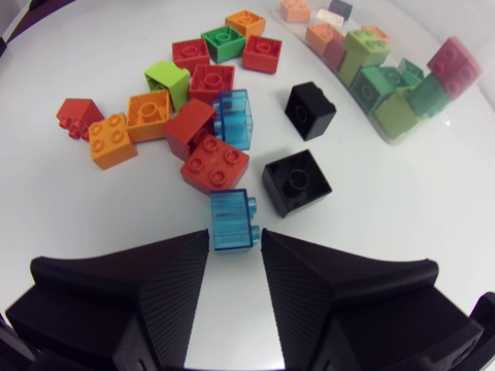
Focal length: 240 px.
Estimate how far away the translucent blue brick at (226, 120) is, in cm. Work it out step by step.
Actual size ≈ 2.3 cm
Edges: (214, 121), (250, 119)
Apparent size = √((250 − 214)² + (121 − 119)²) = 36 px
Depth = focal length × actual size ÷ apparent size = 240 × 2.3 ÷ 36 = 15.3 cm
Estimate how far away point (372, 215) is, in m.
0.151
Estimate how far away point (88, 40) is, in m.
0.234
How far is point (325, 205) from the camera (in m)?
0.154
